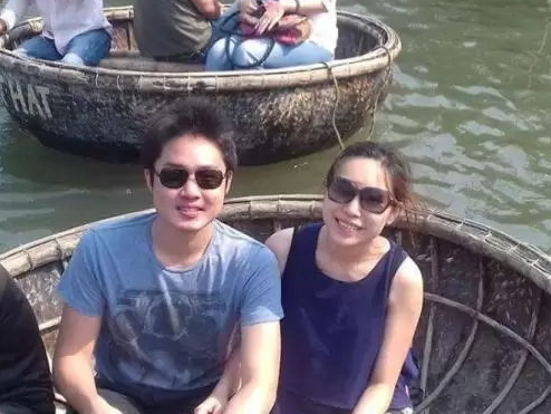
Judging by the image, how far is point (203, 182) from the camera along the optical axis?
3.05m

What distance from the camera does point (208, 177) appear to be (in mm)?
3044

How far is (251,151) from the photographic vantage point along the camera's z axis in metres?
6.19

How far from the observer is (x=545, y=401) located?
411cm

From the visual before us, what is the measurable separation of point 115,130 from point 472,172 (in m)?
2.03

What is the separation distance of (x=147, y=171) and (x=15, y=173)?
11.4ft

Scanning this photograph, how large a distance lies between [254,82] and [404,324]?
109 inches

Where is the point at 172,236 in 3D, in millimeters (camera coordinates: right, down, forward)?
(-294, 83, 3164)

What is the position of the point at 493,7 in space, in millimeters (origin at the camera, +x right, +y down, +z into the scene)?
(1804, -1655, 9325)

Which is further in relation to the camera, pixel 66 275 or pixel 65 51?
pixel 65 51

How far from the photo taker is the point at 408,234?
182 inches

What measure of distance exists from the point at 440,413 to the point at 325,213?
1.44 m

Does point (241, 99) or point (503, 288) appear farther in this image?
point (241, 99)

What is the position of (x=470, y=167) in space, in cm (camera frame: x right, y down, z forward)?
(112, -22, 645)

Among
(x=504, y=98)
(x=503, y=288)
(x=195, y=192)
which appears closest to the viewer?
(x=195, y=192)

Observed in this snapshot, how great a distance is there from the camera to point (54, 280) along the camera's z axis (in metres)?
4.39

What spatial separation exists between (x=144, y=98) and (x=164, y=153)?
284 centimetres

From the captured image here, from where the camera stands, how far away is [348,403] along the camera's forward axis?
11.0 feet

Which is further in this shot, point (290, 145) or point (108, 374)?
point (290, 145)

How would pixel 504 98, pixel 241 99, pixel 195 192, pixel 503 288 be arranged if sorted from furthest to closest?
pixel 504 98 → pixel 241 99 → pixel 503 288 → pixel 195 192

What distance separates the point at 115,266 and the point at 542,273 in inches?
67.6

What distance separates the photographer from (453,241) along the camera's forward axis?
14.7 feet

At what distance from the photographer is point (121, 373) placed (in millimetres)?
3328
